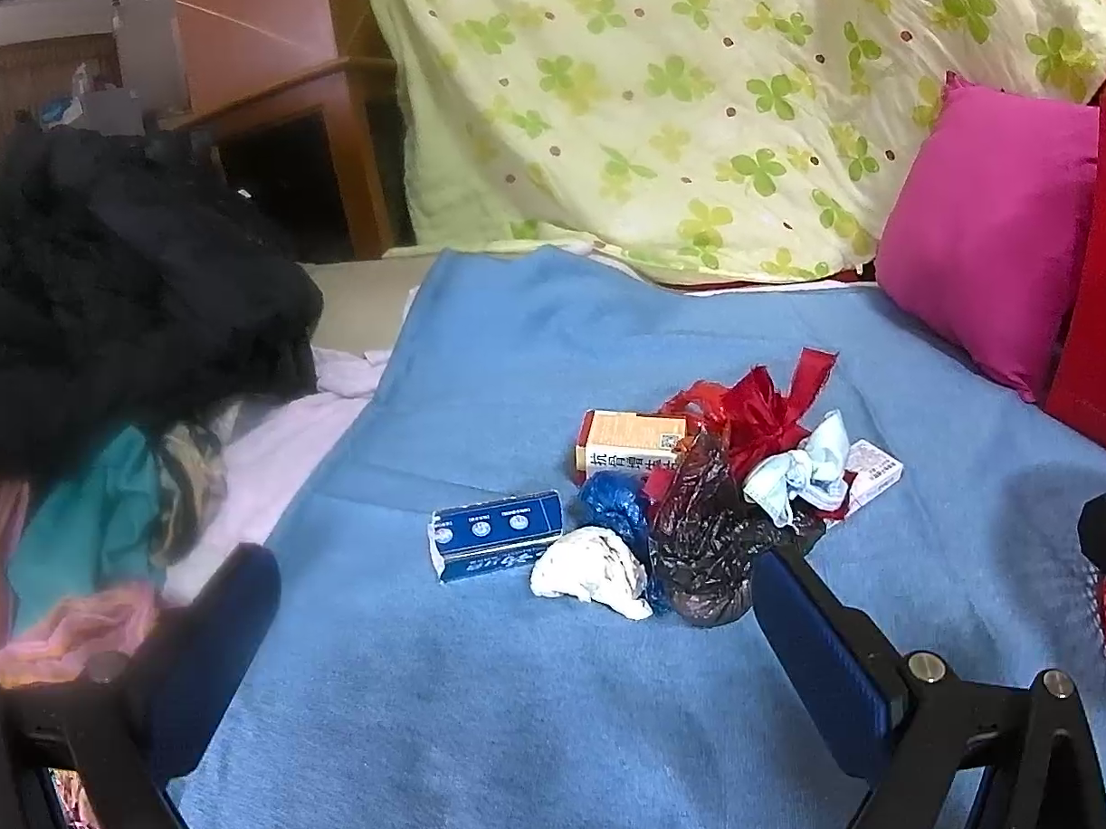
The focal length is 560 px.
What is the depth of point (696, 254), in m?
0.863
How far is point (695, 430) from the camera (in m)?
0.410
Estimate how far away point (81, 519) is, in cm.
37.8
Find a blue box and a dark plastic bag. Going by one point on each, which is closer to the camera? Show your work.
Blue box: pixel (500, 534), depth: about 34.0 cm
Dark plastic bag: pixel (706, 534), depth: about 29.6 cm
Compare the depths: 29.6 < 34.0
Answer: dark plastic bag
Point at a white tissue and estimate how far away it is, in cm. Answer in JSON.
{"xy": [591, 566], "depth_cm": 31.7}
